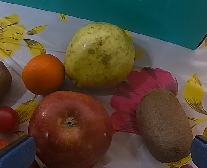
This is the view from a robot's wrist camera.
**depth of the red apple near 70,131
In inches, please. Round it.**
7 inches

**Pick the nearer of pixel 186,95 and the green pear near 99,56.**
the green pear near 99,56

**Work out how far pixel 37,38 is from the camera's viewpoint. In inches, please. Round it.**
10 inches

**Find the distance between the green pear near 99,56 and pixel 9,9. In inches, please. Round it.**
6 inches

